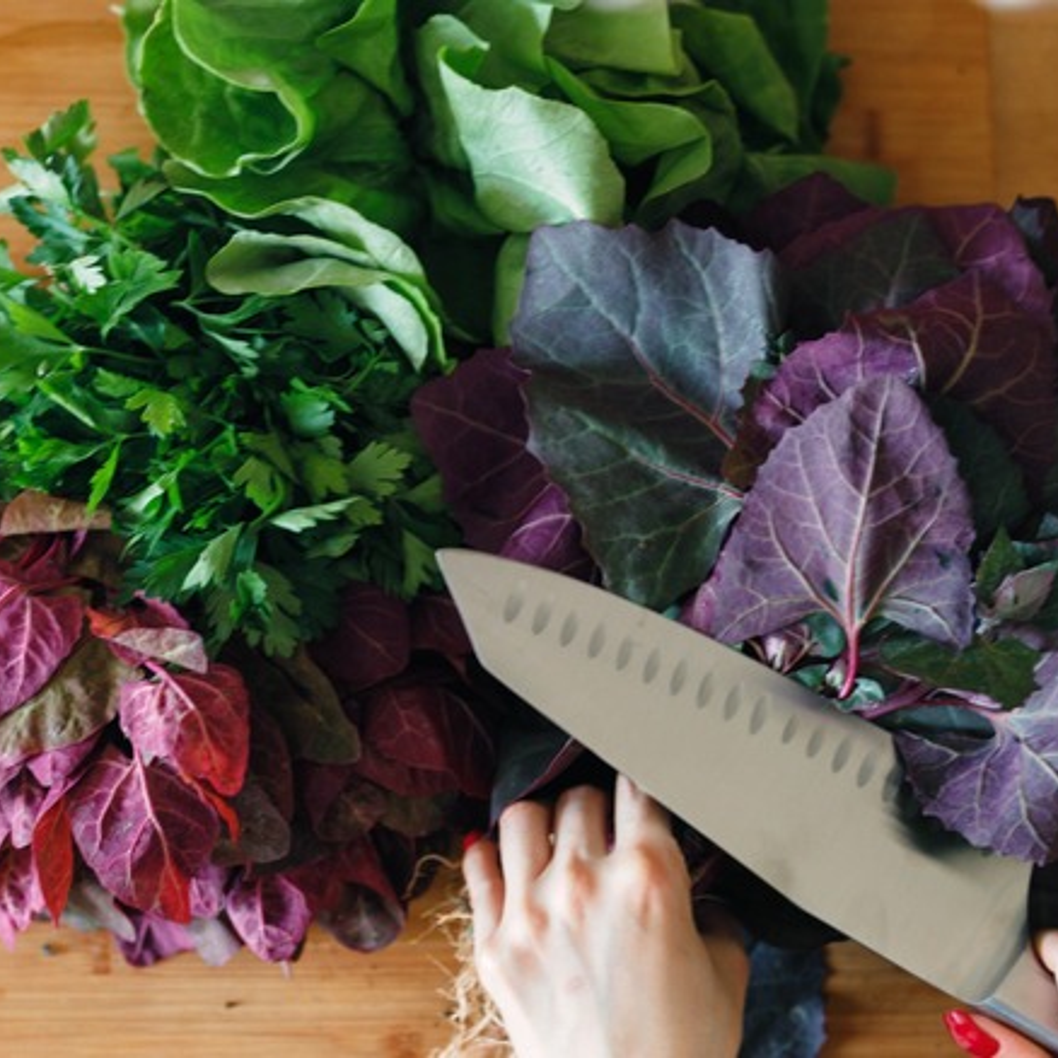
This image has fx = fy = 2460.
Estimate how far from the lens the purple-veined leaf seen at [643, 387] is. Its depth is about 25.7 inches.
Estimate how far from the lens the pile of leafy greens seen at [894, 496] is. Its depth is about 24.2 inches.
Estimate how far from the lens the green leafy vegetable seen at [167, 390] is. Its depth is about 26.2 inches.
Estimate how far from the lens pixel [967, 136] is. Its depth is about 30.8 inches.
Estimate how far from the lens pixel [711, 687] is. Its depth is about 25.5 inches.
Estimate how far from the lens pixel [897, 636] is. Its depth is about 25.1 inches.
